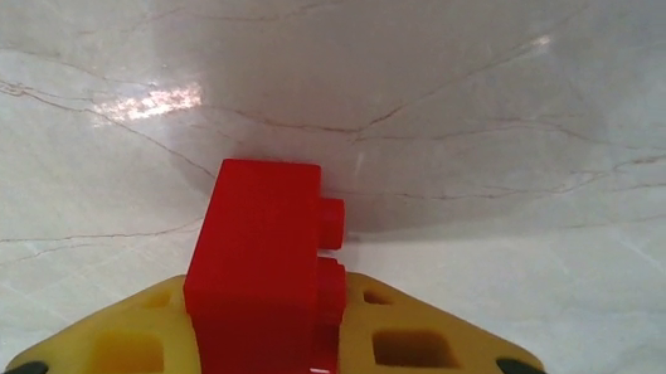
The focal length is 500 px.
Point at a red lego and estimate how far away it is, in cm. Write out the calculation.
Location: (263, 300)
Opposite edges: (184, 290), (344, 290)
Span in the image = 344 - 184 = 160 px
Actual span ≈ 2.5 cm
Distance from the camera = focal length * actual span / span in the image = 500 * 2.5 / 160 = 7.8 cm
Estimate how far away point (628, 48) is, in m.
0.077
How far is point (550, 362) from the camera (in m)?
0.118
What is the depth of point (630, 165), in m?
0.087
